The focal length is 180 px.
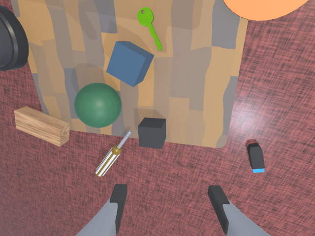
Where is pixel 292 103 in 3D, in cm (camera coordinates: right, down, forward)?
(15.9, -1.8, 20.6)

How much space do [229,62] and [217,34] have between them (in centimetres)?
3.4

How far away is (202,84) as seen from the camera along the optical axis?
0.723ft

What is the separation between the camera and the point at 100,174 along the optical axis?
0.31 meters

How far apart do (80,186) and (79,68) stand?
245 millimetres

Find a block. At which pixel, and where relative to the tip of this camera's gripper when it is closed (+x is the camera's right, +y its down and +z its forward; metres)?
[152,132], offset (-0.013, -0.026, 0.117)

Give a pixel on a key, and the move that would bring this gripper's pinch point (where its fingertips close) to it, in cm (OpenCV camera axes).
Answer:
(147, 22), offset (-1.8, -15.7, 9.2)

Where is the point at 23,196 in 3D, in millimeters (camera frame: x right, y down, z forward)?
(-331, 194, 431)

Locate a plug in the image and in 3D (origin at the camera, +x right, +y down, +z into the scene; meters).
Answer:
(255, 157), at (0.129, 0.052, 0.229)

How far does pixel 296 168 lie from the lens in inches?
9.30

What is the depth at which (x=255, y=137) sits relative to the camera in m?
0.23

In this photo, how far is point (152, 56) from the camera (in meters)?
0.21

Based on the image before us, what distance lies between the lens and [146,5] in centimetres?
20.1

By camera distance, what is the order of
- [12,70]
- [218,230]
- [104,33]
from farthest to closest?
[218,230]
[12,70]
[104,33]

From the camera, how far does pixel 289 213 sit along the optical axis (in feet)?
0.88

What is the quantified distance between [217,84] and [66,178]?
0.34m

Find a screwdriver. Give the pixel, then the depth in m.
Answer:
[111,156], 0.284 m

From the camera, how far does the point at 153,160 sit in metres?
0.29

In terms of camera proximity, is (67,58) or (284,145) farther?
(67,58)

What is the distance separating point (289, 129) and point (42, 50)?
353mm

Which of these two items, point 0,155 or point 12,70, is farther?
point 0,155

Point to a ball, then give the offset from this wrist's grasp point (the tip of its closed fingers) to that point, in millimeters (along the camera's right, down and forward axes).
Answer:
(97, 105), offset (-77, -61, 93)
